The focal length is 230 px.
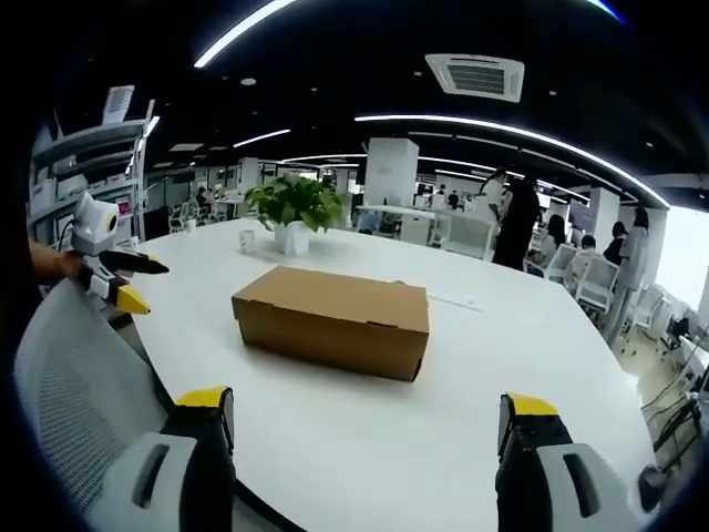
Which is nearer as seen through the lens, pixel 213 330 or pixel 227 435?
pixel 227 435

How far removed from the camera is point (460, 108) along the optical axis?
2.905 m

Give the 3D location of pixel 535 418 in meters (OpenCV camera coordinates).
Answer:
(0.070, 0.055, 0.066)

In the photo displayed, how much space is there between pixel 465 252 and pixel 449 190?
13.885ft

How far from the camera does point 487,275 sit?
33.10 inches

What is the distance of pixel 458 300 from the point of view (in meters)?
0.592

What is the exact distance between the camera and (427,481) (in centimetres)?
17.2

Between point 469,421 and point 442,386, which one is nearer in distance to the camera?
point 469,421

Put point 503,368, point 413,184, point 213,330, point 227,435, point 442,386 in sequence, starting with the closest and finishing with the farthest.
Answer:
point 227,435
point 442,386
point 503,368
point 213,330
point 413,184

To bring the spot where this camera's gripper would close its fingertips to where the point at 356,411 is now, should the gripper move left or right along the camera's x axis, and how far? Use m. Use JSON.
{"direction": "left", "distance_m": 0.023}

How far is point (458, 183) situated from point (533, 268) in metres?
4.228

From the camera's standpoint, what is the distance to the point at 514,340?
423mm

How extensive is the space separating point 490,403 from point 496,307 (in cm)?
37.0

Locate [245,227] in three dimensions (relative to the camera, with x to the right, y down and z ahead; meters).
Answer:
(-0.799, -0.381, 1.383)

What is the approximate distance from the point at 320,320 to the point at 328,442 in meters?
0.158

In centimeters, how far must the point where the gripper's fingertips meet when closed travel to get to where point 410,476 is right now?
15.6

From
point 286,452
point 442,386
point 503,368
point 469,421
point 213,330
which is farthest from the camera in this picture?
point 213,330

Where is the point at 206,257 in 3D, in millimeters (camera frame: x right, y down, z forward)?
(-622, -107, 763)

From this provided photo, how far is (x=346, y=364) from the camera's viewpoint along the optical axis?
33.0 centimetres

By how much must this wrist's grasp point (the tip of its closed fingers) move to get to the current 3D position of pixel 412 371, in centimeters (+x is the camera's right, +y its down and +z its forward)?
(5.6, 6.8, 18.4)

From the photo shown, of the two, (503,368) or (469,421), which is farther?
(503,368)

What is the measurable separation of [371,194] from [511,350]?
5620 mm

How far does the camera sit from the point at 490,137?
13.127 feet

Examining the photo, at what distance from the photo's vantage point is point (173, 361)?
10.82 inches

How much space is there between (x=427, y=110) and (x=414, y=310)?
14.422 feet

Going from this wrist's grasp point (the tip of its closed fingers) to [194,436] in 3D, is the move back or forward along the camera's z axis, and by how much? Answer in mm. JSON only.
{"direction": "back", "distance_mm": 74}

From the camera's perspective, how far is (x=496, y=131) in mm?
3597
